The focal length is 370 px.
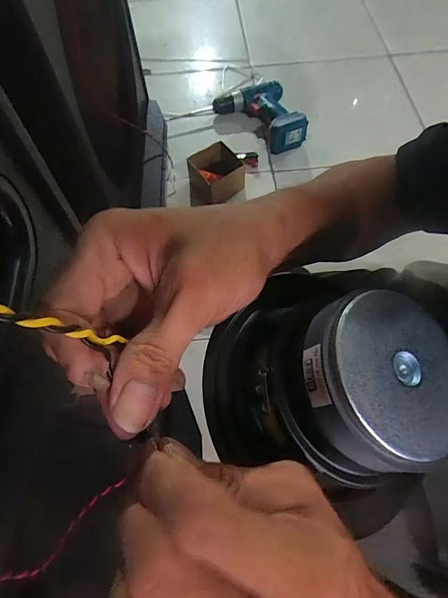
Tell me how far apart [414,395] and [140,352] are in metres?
0.14

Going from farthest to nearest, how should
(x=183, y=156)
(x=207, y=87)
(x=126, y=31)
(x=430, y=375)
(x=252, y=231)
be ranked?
(x=207, y=87)
(x=183, y=156)
(x=126, y=31)
(x=430, y=375)
(x=252, y=231)

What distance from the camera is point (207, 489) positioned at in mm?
116

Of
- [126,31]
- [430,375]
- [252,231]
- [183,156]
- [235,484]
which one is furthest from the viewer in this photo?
[183,156]

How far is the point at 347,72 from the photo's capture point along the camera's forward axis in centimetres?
107.3

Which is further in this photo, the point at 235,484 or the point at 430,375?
the point at 430,375

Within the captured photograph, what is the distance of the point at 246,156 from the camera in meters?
0.89

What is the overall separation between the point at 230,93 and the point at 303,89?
0.21m

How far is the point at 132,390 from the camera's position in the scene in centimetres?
13.6

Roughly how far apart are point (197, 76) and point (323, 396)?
3.725 ft

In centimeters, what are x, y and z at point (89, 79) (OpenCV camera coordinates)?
(-26.4, -43.1, 71.9)

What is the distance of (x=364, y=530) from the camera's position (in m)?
0.23

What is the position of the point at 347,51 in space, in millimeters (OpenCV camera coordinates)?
(375, -752, 1112)

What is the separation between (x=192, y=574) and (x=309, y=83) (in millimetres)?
1181

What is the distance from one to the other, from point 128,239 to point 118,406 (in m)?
0.07

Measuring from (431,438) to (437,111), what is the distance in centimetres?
125.0

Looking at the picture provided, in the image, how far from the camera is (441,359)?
0.21m

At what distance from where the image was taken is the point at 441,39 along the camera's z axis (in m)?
1.07

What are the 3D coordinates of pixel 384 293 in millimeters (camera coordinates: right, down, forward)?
(92, -3, 209)

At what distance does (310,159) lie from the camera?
37.57 inches

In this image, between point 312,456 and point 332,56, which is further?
point 332,56

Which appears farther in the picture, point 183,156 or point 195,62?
point 195,62

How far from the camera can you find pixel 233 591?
0.11m
